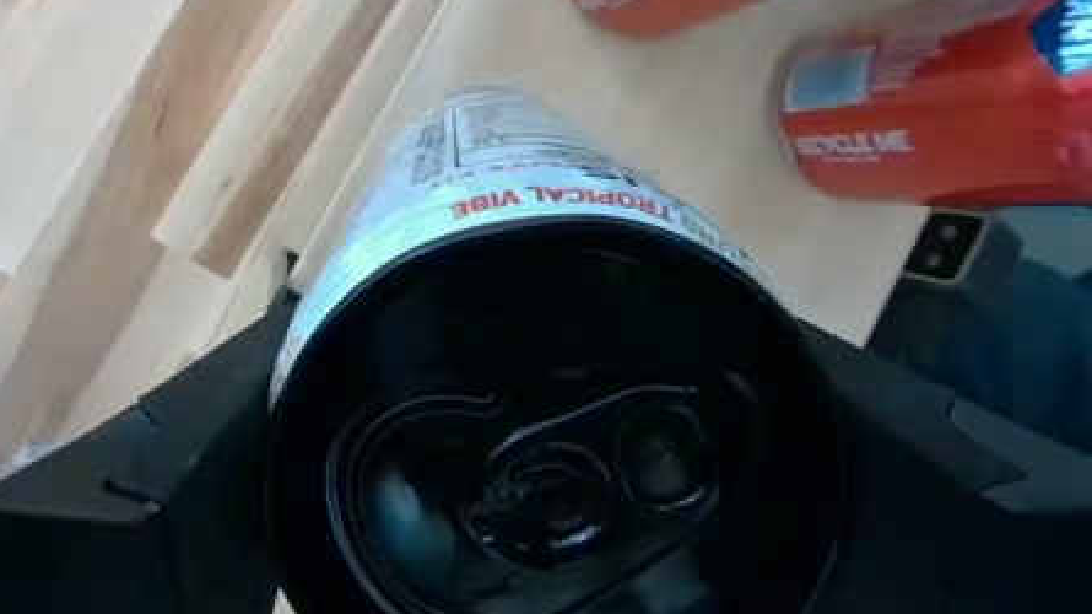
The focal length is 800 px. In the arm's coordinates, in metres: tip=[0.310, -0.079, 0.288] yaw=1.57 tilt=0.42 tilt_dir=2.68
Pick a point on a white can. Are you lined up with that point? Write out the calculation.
White can: pixel (555, 418)
Spot straight below the gripper: (522, 341)
Error right in the picture ≈ -0.006 m, ignoring height (the point only appears right of the landing spot because of the viewpoint)
Error up in the picture ≈ -0.003 m
Picture right, in the arm's axes = (cos(yaw), sin(yaw)) = (cos(1.57), sin(1.57)) = (0.001, 1.000)
Picture up, in the arm's axes = (-sin(yaw), cos(yaw)) = (-1.000, 0.001)
Move = error right · picture right + error up · picture up = -0.006 · (0.001, 1.000) + (-0.003) · (-1.000, 0.001) = (0.003, -0.006) m
Target = tip + move = (0.310, -0.079) + (0.003, -0.006) = (0.313, -0.085) m
Distance to move = √(0.003² + (-0.006)²) = 0.007 m
Lined up (within 0.02 m)? 0.007 < 0.02, so yes
